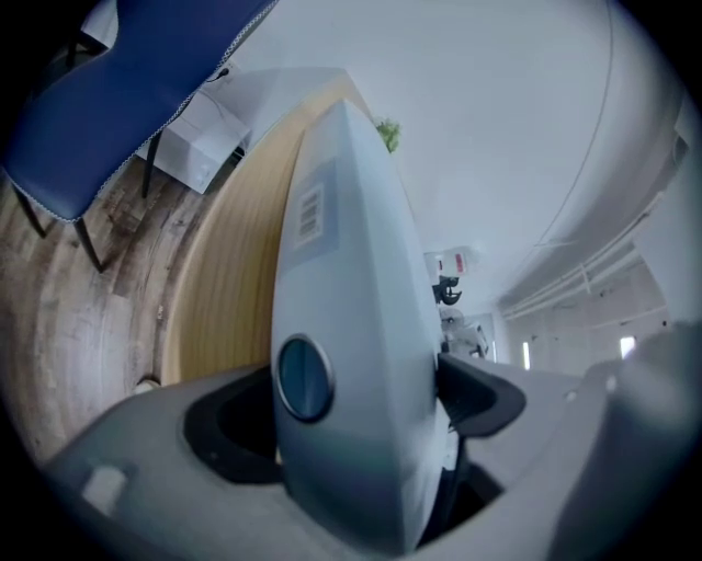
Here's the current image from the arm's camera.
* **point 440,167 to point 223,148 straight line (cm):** 107.0
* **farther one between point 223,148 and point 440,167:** point 440,167
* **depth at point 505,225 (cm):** 112.7
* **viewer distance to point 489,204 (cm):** 95.6
